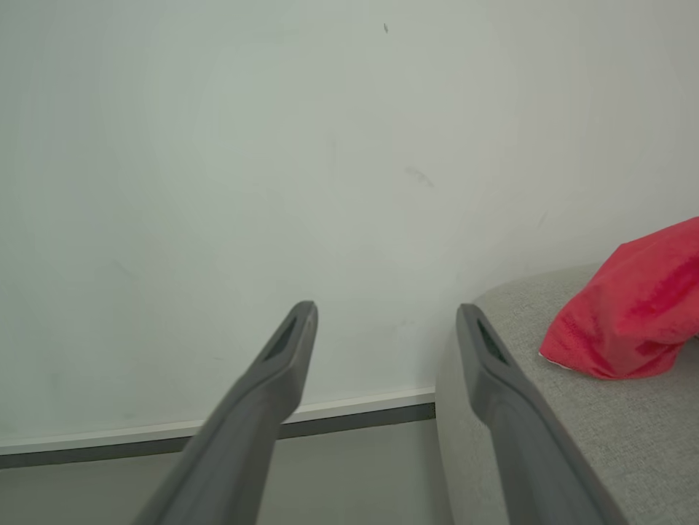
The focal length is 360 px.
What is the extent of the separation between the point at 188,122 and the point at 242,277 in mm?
203

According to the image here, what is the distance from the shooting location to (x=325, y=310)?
1.767ft

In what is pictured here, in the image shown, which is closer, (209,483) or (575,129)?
(209,483)

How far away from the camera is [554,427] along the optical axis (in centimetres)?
6.1

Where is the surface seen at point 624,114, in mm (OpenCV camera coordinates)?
(336, -184, 407)

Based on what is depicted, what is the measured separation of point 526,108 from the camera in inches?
16.30

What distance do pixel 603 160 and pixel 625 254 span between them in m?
0.253

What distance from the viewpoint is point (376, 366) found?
58.3 cm

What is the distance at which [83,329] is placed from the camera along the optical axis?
1.864 ft

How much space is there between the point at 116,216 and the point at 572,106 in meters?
0.589

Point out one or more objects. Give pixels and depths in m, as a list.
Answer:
- seat (654, 453): 0.161 m

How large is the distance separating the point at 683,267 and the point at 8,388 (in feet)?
3.007

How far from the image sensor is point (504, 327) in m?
0.303

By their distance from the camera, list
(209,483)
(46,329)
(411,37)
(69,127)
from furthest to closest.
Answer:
1. (46,329)
2. (69,127)
3. (411,37)
4. (209,483)

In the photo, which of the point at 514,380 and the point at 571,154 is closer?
the point at 514,380

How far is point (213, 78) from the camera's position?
16.65 inches

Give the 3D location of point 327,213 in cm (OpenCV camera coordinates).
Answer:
(-3.0, -6.4, 47.9)

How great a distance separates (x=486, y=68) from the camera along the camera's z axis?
40.1 cm
